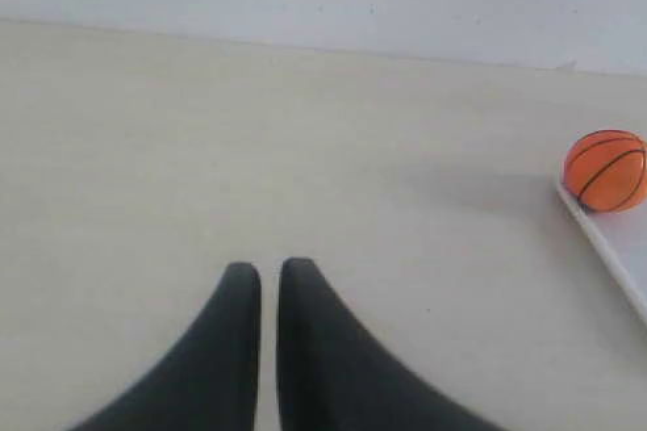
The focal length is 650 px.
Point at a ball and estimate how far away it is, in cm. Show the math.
Location: (610, 171)
Opposite edges: (610, 130), (610, 212)
Span in pixels = 212 - 130 = 82 px
Real span: about 5.8 cm
Distance from the camera = focal length * real span / span in pixels = 650 * 5.8 / 82 = 46.0 cm
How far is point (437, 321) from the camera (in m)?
0.372
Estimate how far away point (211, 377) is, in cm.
7.6
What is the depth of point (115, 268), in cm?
38.1
